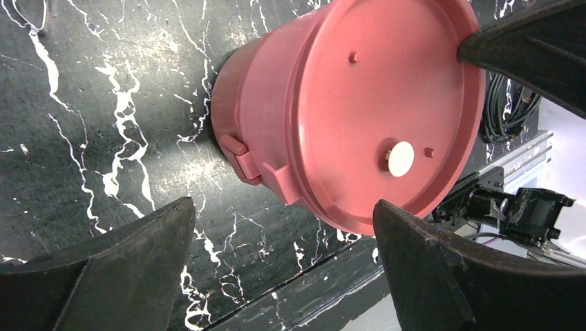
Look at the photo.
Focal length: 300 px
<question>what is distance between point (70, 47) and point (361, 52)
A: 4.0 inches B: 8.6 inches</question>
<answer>B</answer>
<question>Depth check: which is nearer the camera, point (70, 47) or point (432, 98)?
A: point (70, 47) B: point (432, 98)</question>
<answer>B</answer>
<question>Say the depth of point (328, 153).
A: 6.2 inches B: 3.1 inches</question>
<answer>A</answer>
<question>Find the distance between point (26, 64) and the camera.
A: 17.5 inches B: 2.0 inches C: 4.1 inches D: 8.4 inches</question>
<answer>D</answer>
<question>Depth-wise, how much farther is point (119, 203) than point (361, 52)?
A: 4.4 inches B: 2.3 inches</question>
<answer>A</answer>
